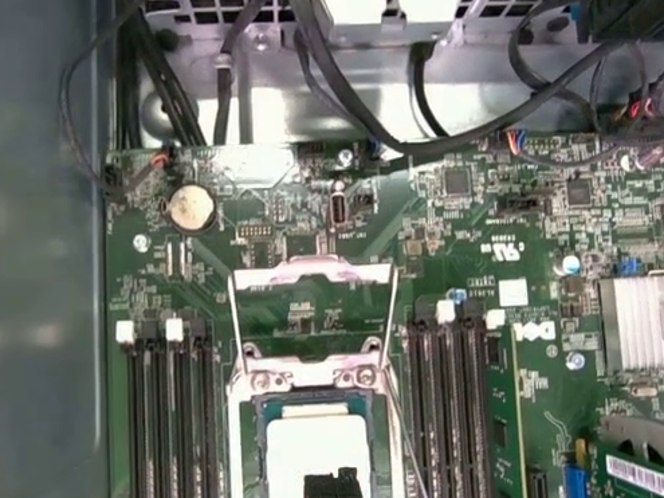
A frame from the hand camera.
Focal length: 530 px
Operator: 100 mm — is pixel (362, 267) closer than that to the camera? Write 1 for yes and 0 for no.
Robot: 0
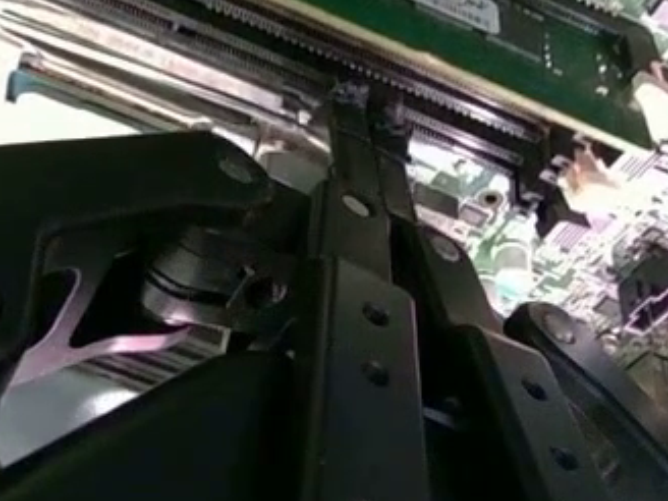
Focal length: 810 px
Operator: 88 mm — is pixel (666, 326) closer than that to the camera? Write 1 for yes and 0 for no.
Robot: 0
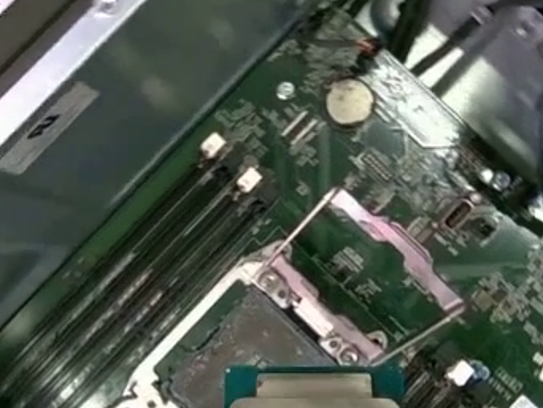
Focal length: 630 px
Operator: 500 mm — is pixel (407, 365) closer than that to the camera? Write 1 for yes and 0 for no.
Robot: 1
